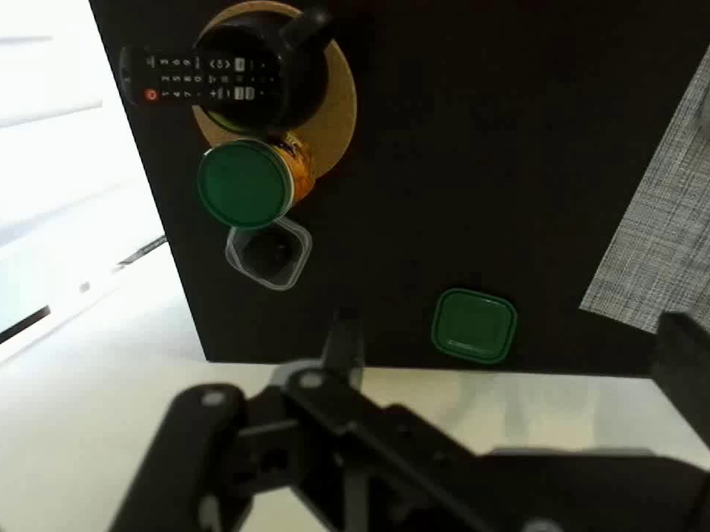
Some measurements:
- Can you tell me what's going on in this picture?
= A robot's gripper is above a dark tabletop holding a remote, a dark mug on a round coaster, a container with a green lid, a small clear tub, a square green lid and a grey woven mat.
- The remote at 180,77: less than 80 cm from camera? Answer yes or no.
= yes
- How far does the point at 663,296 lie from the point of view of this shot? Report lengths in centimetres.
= 53.4
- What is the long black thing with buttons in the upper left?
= A remote control
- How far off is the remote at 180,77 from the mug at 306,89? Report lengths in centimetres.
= 11.0
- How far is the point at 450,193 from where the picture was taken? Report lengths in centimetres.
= 55.8
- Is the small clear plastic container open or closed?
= Open
